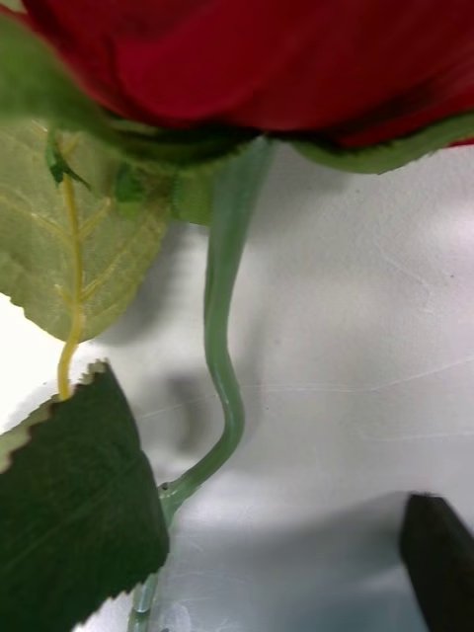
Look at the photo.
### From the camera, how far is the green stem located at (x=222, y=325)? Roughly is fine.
Approximately 9 centimetres.

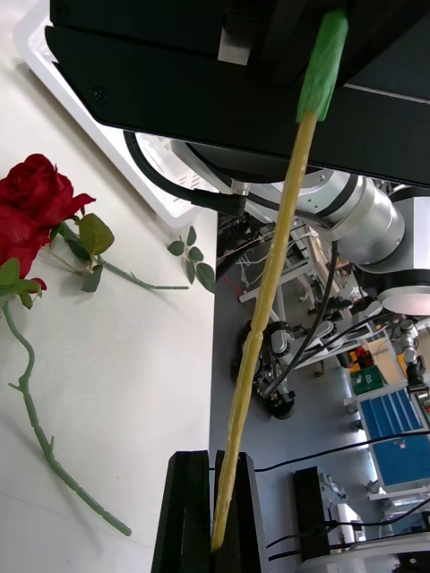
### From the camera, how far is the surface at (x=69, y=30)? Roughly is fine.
Approximately 8 centimetres.

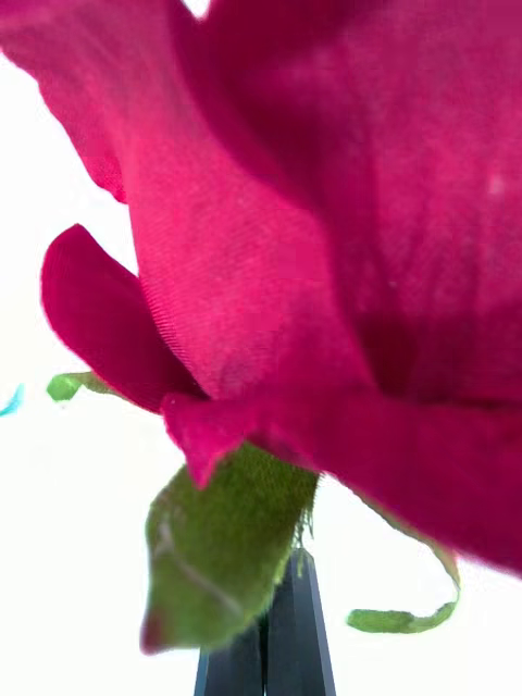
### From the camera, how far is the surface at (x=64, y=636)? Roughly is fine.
Approximately 25 centimetres.

